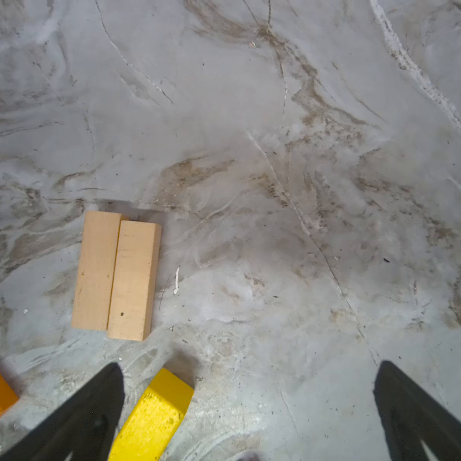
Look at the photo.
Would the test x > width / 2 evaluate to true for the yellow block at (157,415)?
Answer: no
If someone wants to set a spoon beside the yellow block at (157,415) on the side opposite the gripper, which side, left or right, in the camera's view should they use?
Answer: left
